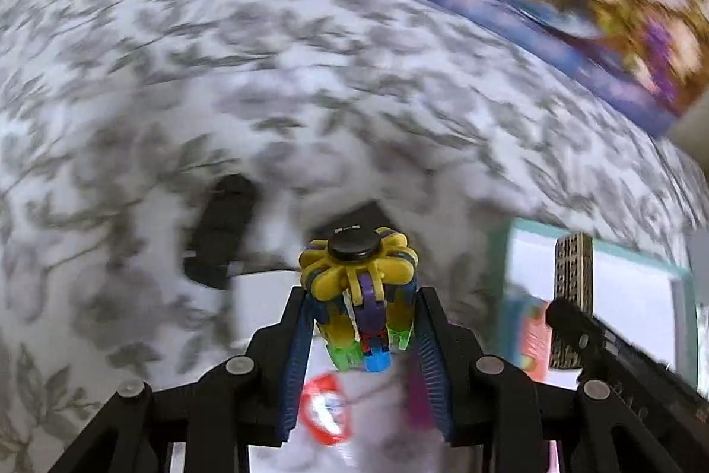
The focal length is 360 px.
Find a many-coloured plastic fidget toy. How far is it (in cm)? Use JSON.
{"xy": [359, 272], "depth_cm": 10.1}
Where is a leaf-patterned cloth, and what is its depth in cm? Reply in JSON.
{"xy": [65, 94], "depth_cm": 23.4}
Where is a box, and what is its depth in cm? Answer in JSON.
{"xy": [629, 260], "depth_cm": 27.8}
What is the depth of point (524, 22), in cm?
37.7
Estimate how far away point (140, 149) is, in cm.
23.3
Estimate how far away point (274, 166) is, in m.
0.255
